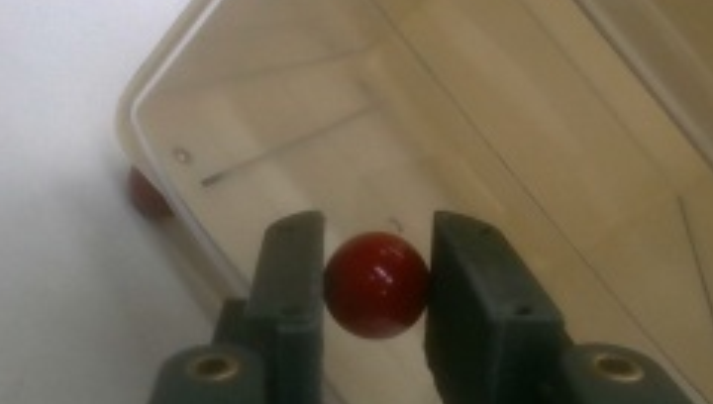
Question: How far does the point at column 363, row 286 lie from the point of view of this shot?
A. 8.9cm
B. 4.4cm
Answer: A

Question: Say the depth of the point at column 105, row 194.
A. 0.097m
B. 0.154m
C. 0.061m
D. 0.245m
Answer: B

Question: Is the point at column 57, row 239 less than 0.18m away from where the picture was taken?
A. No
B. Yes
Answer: B

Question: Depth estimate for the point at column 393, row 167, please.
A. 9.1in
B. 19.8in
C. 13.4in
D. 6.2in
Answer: A

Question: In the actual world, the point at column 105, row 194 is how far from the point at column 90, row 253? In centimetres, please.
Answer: 2.0cm

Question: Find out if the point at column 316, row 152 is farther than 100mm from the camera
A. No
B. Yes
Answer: B

